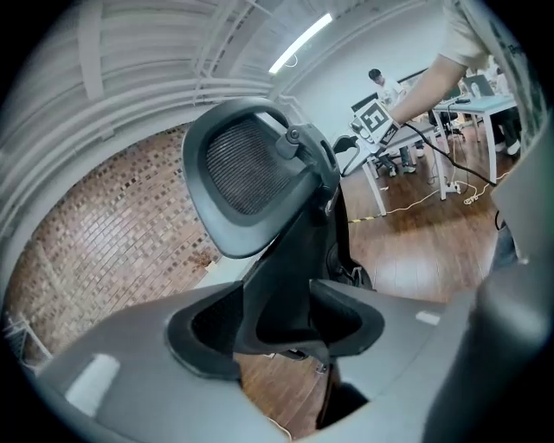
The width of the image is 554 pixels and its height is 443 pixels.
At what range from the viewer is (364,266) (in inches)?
41.05

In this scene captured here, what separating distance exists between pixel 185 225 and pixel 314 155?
4.528 ft

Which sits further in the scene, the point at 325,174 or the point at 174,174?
the point at 174,174

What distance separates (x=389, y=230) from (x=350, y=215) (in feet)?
2.268

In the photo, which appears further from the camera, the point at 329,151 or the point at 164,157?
the point at 164,157

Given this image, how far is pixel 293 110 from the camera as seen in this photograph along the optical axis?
2.535 metres

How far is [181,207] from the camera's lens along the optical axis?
1.147 m

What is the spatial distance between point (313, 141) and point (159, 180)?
1.549 m

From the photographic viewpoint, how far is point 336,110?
223.6 centimetres

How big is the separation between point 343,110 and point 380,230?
2.729 meters

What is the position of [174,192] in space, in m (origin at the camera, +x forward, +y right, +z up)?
(1.120, -1.051, 0.278)

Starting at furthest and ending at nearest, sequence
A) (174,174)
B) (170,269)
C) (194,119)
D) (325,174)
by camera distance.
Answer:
(194,119), (174,174), (170,269), (325,174)

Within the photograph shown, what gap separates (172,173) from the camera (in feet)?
3.704

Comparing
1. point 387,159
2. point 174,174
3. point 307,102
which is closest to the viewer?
point 174,174

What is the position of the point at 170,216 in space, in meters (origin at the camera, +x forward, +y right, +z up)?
(1.067, -1.035, 0.027)

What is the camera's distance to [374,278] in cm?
89.7

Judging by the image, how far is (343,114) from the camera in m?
2.237

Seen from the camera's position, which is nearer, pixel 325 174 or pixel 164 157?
pixel 325 174

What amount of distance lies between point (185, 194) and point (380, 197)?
6.950ft

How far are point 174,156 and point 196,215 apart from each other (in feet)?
2.443

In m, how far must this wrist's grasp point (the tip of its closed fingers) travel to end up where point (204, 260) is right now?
1.316

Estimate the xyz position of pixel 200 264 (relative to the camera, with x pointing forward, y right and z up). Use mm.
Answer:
(1135, -752, -442)

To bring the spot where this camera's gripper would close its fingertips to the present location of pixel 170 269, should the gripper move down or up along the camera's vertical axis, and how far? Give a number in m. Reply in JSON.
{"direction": "down", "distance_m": 0.415}

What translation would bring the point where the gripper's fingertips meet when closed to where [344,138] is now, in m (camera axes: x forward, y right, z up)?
(0.186, 0.177, 0.275)

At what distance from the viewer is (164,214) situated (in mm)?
1026

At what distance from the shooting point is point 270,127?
0.622 ft

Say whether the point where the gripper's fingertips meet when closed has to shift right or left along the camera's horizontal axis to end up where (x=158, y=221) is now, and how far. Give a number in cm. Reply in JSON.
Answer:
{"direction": "left", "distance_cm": 112.5}
